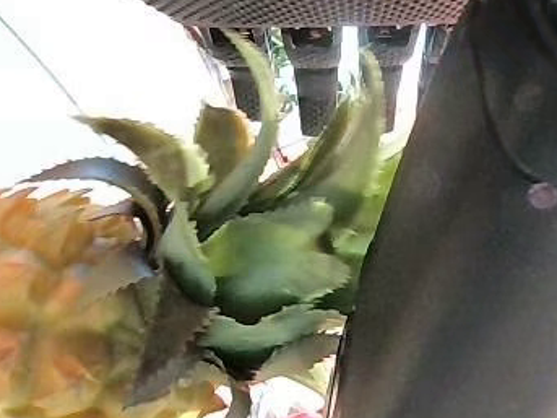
(1) How far is the spot at (2, 230) beyond the spot at (479, 413) as seen from the camera?
Solution: About 2.8cm
(2) Looking at this photo, what's the depth of the spot at (237, 30)?
Solution: About 10.2cm
(3) From where this photo was taken, how far away is the spot at (523, 399)?
Solution: About 7.1cm
(4) Distance between the spot at (523, 399) and the spot at (479, 413) please
Solution: About 0.8cm
